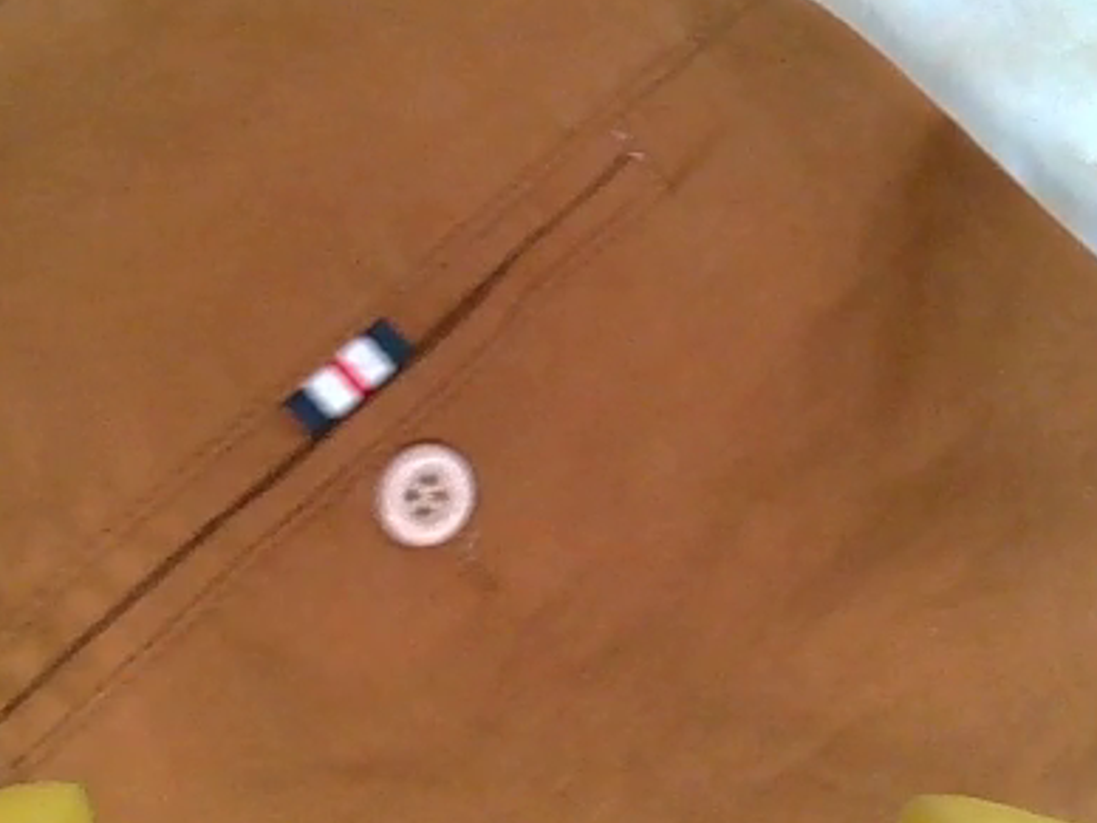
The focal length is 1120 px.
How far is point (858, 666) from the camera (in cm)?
18.5
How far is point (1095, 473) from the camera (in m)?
0.190
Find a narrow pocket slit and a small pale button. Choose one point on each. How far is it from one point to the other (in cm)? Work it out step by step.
Narrow pocket slit: at (165, 569), depth ≈ 14.9 cm
Small pale button: at (422, 496), depth ≈ 16.2 cm
Gap across the image ≈ 3.5 cm
Depth gap = 16.2 - 14.9 = 1.3 cm
Distance = sqrt(gap across the image^2 + depth gap^2) = sqrt(3.5^2 + 1.3^2) = 3.7 cm
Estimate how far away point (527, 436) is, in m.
0.169
